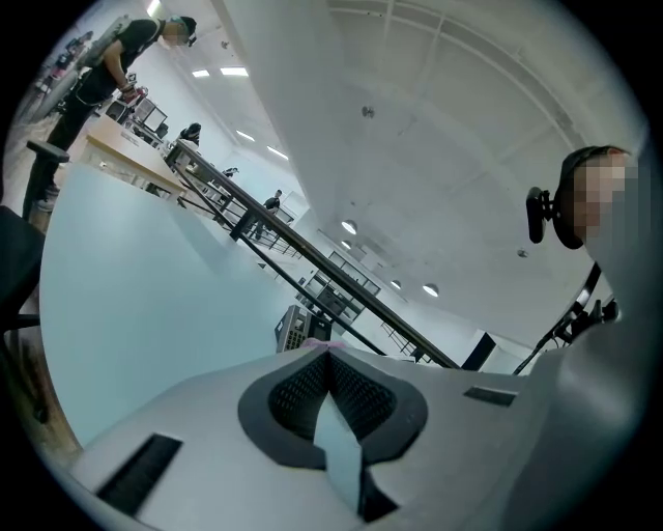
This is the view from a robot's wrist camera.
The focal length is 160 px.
- the depth at the surface at (394, 230)?
(A) 4.40 m
(B) 2.23 m
- A
- the depth at the surface at (200, 308)?
(A) 0.15 m
(B) 0.28 m
- B
- the depth at the surface at (333, 172)?
(A) 1.33 m
(B) 3.73 m
(C) 6.24 m
(D) 2.23 m
- B
- the depth at the surface at (445, 208)?
(A) 3.88 m
(B) 1.29 m
(C) 2.69 m
(D) 1.87 m
- C
- the depth at the surface at (322, 289)?
(A) 7.89 m
(B) 16.41 m
- A
- the depth at the surface at (408, 212)?
(A) 2.13 m
(B) 3.50 m
- B
- The surface at (464, 202) is how far from the camera?
(A) 2.28 m
(B) 1.05 m
- A
